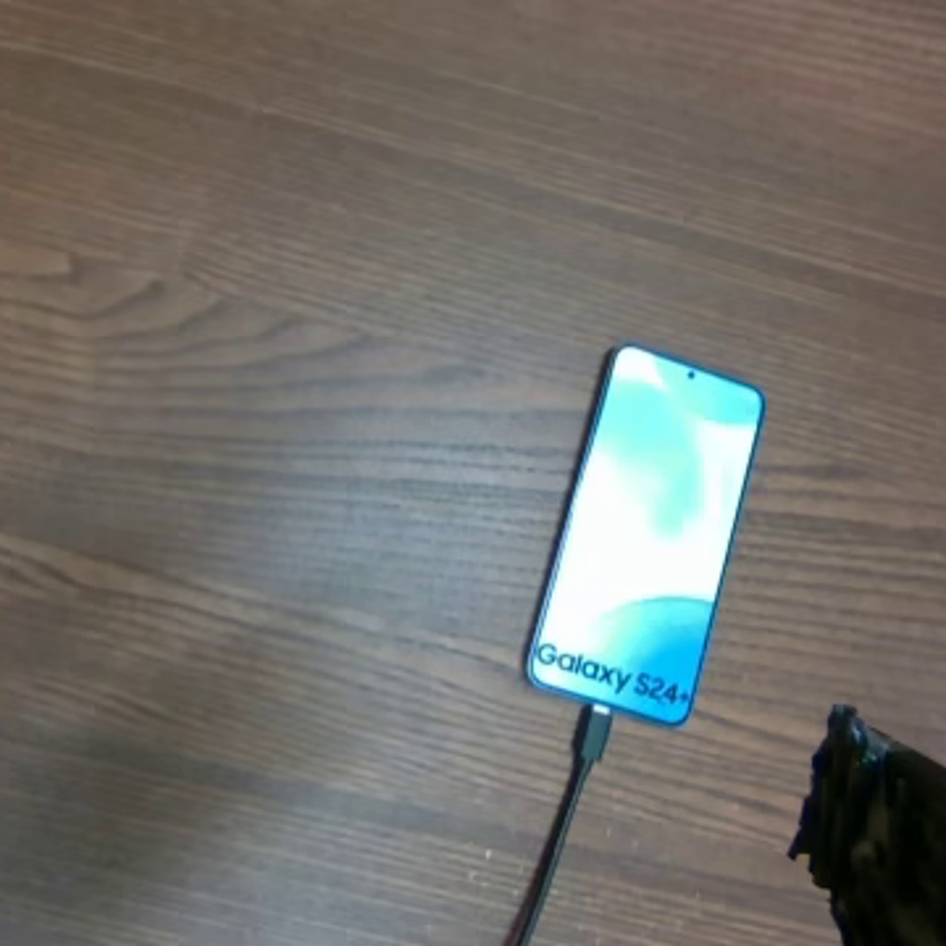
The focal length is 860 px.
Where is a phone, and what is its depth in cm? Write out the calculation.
Location: (618, 647)
Endpoints: (604, 702), (691, 366)
Size in pixels = sqrt((691 - 604)^2 + (702 - 366)^2) = 347 px
True size: about 15.4 cm
Distance = focal length * true size / size in pixels = 860 * 15.4 / 347 = 38.2 cm
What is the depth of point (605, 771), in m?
0.37
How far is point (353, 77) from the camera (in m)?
0.40
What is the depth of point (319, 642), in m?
0.36
